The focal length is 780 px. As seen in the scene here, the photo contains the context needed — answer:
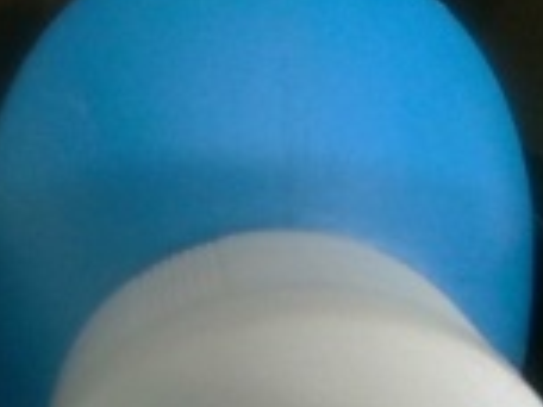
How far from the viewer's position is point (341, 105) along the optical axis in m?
0.076

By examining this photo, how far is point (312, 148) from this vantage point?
2.94 inches

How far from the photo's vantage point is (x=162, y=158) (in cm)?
7.2

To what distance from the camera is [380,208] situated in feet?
0.253

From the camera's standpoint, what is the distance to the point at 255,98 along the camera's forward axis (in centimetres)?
7.4

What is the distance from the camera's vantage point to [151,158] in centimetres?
7.2
